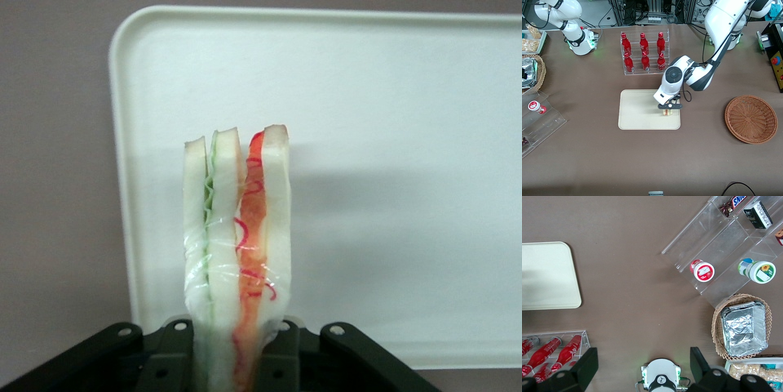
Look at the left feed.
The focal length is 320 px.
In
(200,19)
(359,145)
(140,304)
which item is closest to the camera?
(200,19)

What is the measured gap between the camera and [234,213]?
102 millimetres

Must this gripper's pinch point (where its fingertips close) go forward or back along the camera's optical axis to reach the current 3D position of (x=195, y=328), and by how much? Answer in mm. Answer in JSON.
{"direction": "back", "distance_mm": 61}

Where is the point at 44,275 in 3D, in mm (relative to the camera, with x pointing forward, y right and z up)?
(241, -167, -57)

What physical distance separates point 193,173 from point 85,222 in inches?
6.48

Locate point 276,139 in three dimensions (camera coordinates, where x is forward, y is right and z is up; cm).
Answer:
(11.2, 0.5, 2.2)

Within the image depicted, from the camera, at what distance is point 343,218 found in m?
0.24

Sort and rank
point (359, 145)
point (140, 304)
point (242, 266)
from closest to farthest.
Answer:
1. point (242, 266)
2. point (359, 145)
3. point (140, 304)

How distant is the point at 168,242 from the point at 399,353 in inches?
8.36

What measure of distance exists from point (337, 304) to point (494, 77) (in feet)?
0.65

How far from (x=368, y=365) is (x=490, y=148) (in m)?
0.21

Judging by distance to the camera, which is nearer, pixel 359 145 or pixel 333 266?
pixel 359 145

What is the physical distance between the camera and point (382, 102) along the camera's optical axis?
218 millimetres

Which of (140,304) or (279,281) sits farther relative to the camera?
(140,304)

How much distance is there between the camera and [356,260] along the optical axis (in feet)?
0.80

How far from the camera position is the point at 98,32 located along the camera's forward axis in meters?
0.20

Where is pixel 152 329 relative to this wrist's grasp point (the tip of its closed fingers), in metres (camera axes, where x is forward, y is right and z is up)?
(0.087, -0.076, -0.050)

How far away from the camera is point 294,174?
227 mm

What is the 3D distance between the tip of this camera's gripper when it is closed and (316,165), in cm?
11.2

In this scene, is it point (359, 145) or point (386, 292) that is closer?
point (359, 145)

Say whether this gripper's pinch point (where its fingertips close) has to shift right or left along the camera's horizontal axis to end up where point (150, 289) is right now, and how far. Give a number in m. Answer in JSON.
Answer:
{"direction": "left", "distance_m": 0.075}

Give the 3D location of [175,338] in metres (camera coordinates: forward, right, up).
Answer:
(0.111, -0.031, -0.048)

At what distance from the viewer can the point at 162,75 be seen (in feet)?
0.68

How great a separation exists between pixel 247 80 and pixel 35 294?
0.23 m

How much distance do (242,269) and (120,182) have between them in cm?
16.0

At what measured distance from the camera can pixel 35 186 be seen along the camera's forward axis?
0.739ft

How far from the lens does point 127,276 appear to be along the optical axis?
244 millimetres
